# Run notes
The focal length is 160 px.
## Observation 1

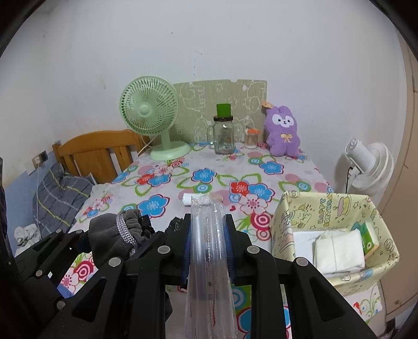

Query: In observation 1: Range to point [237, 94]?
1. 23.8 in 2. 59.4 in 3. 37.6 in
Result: 1
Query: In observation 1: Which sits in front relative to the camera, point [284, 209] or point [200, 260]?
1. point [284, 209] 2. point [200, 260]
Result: 2
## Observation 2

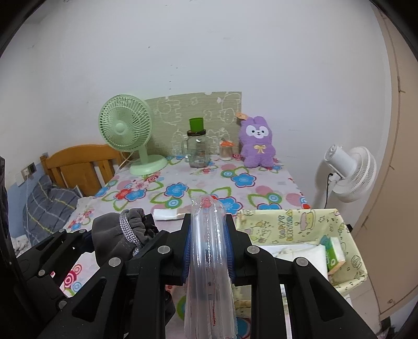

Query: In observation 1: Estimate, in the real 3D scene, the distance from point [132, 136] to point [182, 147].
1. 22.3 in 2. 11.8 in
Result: 2
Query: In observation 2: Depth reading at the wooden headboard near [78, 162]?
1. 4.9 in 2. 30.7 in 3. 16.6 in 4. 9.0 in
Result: 2
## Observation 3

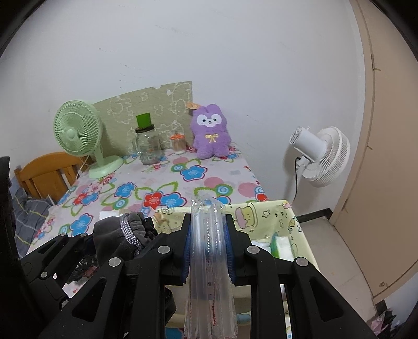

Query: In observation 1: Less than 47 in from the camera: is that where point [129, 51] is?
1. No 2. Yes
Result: 2
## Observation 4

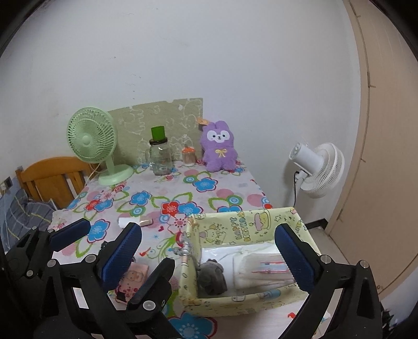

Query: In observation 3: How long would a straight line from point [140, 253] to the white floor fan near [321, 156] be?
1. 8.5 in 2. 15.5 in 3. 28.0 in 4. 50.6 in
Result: 3
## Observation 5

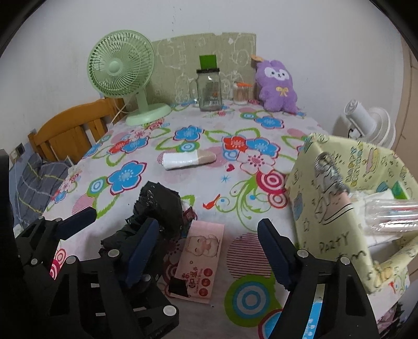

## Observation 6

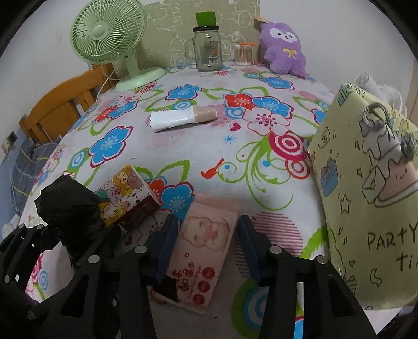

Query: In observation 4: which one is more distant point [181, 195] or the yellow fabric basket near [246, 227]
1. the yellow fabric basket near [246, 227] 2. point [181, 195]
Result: 2
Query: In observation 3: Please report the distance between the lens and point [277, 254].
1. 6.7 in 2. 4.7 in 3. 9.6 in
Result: 1
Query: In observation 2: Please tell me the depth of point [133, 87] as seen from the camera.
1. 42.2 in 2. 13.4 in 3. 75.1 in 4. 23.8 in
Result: 4
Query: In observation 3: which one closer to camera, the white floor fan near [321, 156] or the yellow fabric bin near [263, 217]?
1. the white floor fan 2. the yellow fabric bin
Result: 2
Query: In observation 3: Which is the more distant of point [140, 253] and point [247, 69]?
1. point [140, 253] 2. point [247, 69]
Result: 2
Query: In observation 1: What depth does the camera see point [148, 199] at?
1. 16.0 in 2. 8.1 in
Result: 1
